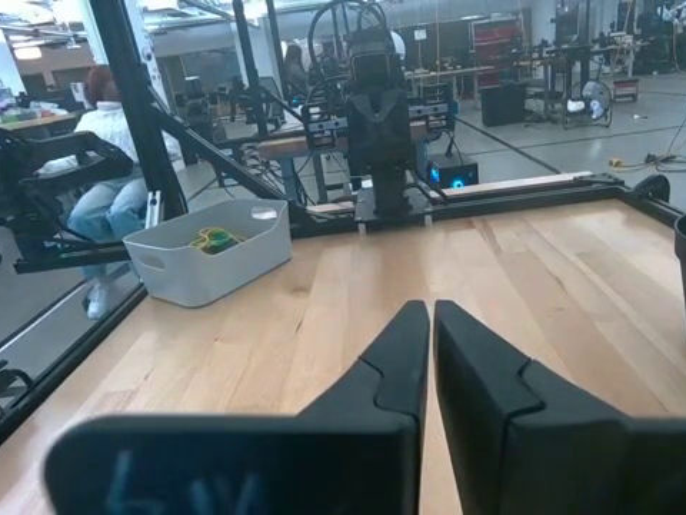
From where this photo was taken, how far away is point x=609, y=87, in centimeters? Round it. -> The camera is 458 centimeters from point x=609, y=87.
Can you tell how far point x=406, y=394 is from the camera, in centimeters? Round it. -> Its depth is about 7 centimeters.
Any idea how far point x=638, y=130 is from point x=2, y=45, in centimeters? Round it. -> The distance is about 581 centimeters.
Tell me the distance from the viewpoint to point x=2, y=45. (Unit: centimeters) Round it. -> I'd estimate 400 centimeters.
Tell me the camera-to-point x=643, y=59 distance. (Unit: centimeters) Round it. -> I'd estimate 450 centimeters.
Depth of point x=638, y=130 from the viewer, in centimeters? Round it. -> Roughly 448 centimeters.
